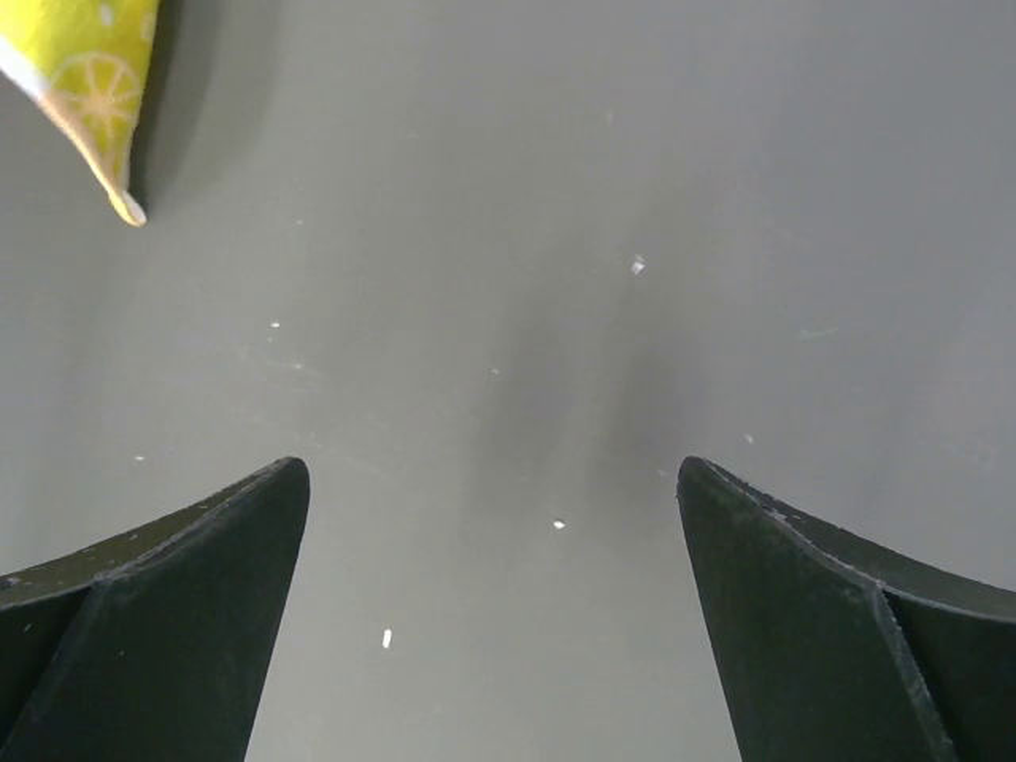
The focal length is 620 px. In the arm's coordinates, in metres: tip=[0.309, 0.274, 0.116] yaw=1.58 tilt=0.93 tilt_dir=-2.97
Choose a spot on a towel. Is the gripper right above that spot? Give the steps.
Towel: pixel (75, 54)
Going straight down, the gripper lands at: (547, 446)
Error right in the picture ~ -0.189 m
Error up in the picture ~ 0.157 m
Picture right, in the arm's axes = (cos(yaw), sin(yaw)) = (cos(1.58), sin(1.58)) = (-0.009, 1.000)
Picture up, in the arm's axes = (-sin(yaw), cos(yaw)) = (-1.000, -0.009)
Move = error right * picture right + error up * picture up = -0.189 * (-0.009, 1.000) + 0.157 * (-1.000, -0.009) = (-0.155, -0.190) m
Goal = tip + move = (0.309, 0.274) + (-0.155, -0.190) = (0.154, 0.084) m
Length of the move = sqrt((-0.155)**2 + (-0.190)**2) = 0.245 m
Lined up (within 0.02 m)? 0.245 >= 0.02, so no
